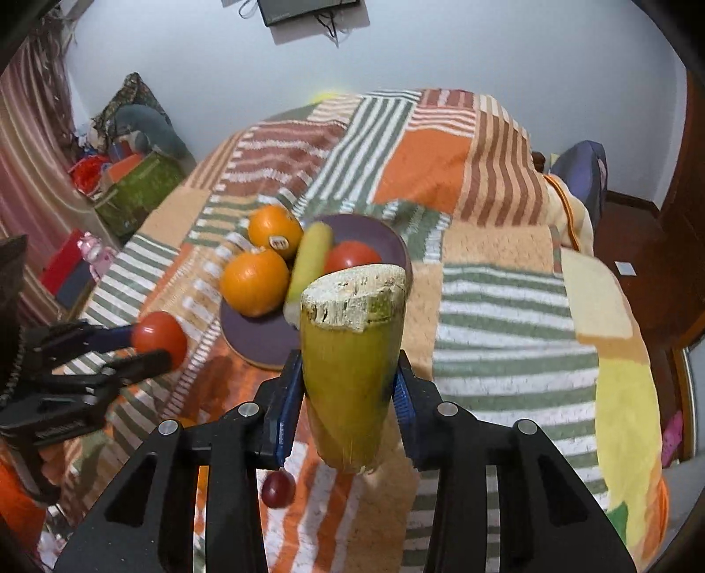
What's the depth to the yellow-green stalk near 350,375? Report lengths in m. Leave out the unit.
0.092
Estimate depth: the tomato near 159,337. Report lengths in m. Leave out the unit.
0.150
What's the depth to the spot at pixel 316,493? Report lengths in m. Leave out the unit.
0.138
How far is the spot at pixel 412,347 from where the picture was taken? Report lengths in m. Leave out the unit.
0.190
